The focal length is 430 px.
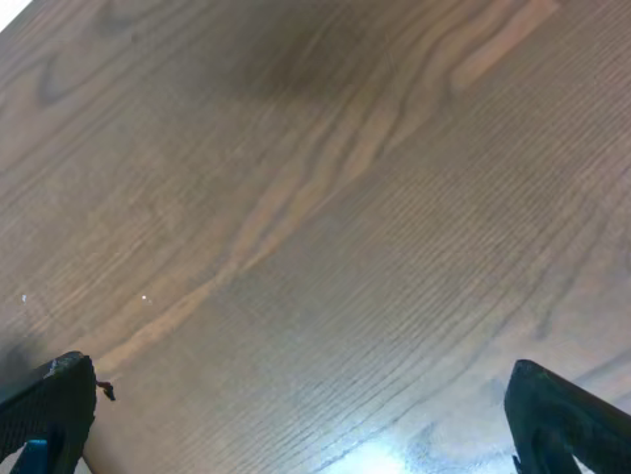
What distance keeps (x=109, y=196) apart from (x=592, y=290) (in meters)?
0.398

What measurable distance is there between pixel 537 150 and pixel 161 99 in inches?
12.41

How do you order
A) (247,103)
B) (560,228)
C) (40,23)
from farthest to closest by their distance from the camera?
1. (40,23)
2. (247,103)
3. (560,228)

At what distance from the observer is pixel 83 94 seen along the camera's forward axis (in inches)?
15.42

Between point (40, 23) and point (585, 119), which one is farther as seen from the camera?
point (40, 23)

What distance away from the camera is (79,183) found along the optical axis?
1.266ft

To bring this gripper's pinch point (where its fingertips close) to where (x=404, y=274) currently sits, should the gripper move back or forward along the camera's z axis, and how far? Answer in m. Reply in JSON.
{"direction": "forward", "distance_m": 0.238}

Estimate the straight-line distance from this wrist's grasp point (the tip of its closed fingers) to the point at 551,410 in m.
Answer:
0.050

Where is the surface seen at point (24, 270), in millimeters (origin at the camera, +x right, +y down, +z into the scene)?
(-276, 32, 389)

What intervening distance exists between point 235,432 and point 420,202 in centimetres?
23.7

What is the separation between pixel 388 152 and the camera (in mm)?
342

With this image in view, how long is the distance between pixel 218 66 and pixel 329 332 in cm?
24.7

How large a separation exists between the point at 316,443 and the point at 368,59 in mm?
309

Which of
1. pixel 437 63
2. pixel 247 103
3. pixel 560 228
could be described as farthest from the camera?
pixel 247 103

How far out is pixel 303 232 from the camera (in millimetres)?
348

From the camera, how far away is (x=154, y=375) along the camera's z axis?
361 millimetres

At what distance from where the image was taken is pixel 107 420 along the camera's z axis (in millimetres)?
365

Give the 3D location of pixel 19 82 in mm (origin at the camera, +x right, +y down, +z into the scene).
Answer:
(-293, -153, 404)

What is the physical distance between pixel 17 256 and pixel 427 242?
0.375 metres

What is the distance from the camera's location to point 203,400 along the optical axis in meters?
0.352

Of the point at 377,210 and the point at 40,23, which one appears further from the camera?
the point at 40,23

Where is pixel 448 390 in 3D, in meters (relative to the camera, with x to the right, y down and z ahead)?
(0.099, 0.114, 0.322)

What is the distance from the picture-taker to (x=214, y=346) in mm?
354

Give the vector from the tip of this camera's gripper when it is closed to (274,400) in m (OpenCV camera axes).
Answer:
(-0.029, 0.097, 0.248)

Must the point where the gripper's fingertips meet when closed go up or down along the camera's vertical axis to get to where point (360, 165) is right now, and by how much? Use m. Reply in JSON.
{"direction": "up", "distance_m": 0.092}

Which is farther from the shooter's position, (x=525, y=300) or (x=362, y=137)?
(x=362, y=137)

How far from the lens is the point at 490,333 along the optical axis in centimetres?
32.0
